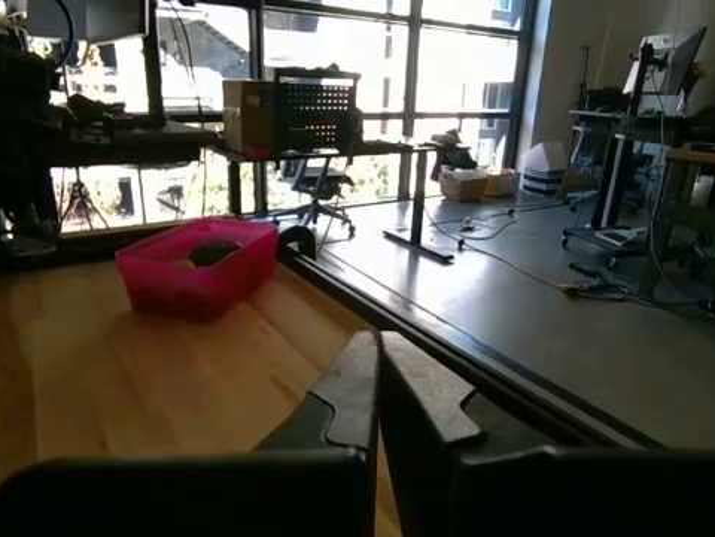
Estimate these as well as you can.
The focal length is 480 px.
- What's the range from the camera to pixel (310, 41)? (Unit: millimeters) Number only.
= 4068
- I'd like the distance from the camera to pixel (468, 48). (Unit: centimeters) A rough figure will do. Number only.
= 503
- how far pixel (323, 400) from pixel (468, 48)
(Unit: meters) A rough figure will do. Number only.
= 5.58
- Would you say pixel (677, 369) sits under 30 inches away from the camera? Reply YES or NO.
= NO
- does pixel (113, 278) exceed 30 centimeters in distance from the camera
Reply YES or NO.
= YES
